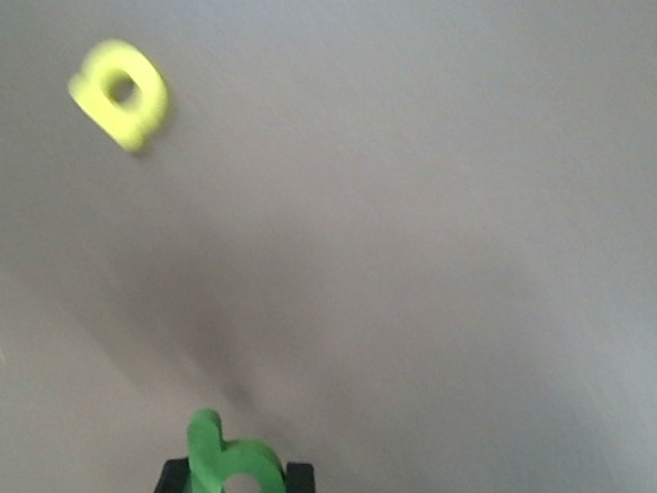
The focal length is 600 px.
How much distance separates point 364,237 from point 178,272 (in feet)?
0.20

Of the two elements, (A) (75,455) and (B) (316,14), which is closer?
(B) (316,14)

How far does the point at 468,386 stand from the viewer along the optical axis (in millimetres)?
191

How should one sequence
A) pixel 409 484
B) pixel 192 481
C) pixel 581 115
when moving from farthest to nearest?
pixel 409 484 → pixel 581 115 → pixel 192 481

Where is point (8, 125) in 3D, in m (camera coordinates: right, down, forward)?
(-0.105, -0.040, 0.188)

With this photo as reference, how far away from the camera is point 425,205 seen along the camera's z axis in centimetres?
18.3

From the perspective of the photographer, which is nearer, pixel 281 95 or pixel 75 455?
pixel 281 95

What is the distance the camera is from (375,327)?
19.0 cm

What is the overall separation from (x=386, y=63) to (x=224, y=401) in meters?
0.12

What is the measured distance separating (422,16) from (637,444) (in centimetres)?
14.7

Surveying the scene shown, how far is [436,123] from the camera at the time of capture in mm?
179

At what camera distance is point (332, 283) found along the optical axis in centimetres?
18.8

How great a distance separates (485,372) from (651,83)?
95mm

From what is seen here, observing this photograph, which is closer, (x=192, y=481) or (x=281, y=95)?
(x=192, y=481)

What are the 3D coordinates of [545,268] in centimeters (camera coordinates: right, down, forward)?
(6.5, 0.7, 18.3)

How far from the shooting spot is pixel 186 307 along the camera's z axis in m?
0.19

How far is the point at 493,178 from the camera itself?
181 millimetres

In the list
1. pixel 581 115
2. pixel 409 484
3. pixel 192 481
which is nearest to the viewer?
pixel 192 481

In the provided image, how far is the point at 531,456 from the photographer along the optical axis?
193mm

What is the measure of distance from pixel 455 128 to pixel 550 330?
68 mm

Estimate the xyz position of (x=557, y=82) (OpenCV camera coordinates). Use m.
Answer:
(0.064, -0.046, 0.175)

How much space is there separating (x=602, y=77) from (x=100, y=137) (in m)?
0.15

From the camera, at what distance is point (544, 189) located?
180 mm
